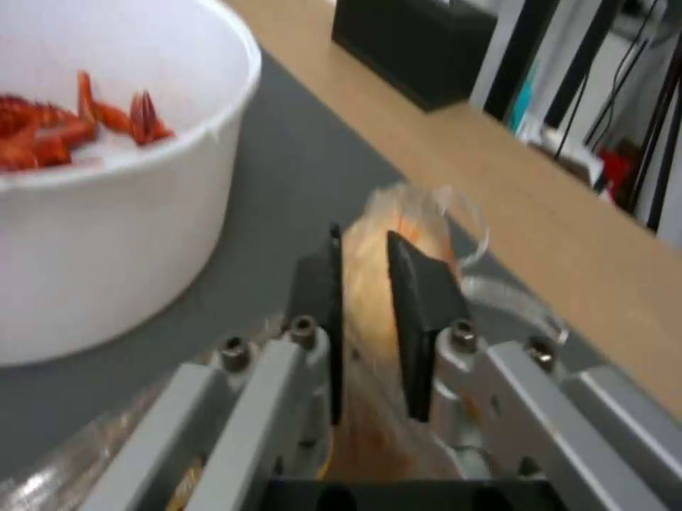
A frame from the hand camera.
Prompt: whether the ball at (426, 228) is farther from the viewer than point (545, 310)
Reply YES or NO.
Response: NO

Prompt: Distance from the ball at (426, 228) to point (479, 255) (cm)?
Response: About 11.4 centimetres

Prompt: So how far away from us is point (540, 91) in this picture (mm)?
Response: About 1032 millimetres

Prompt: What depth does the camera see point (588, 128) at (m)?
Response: About 1.369 metres

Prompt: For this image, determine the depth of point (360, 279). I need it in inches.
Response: About 7.7 inches

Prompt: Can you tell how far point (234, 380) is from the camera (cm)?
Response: About 7.9 centimetres

